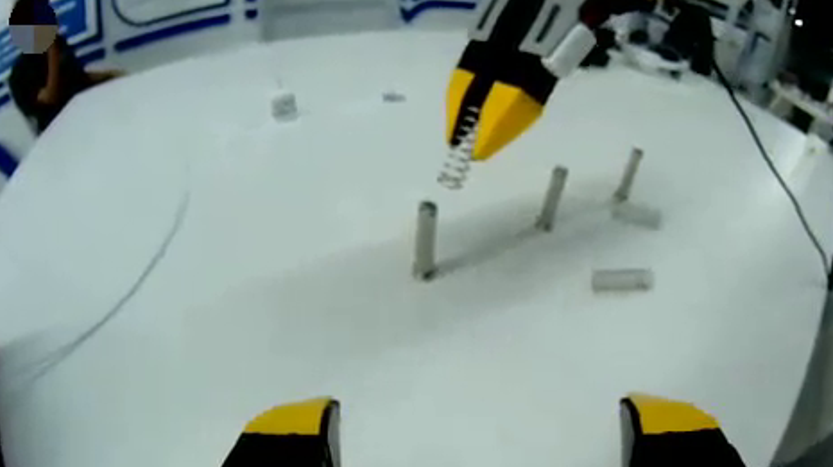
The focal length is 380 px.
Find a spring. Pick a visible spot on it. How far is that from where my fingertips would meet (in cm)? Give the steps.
Where the fingertips would meet: at (485, 402), depth ≈ 11.6 cm
Spring: at (457, 163), depth ≈ 23.6 cm
Forward = object depth − fingertip depth = 23.6 − 11.6 = 12.0 cm
Right of the fingertips ≈ -1.4 cm
Down from the fingertips ≈ -9.7 cm
Straight-line distance = √(forward² + right² + down²) = √(12.0² + (-1.4)² + (-9.7)²) = 15.5 cm
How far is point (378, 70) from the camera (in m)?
0.641
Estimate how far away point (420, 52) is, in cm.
79.2
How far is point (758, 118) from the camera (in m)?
1.027
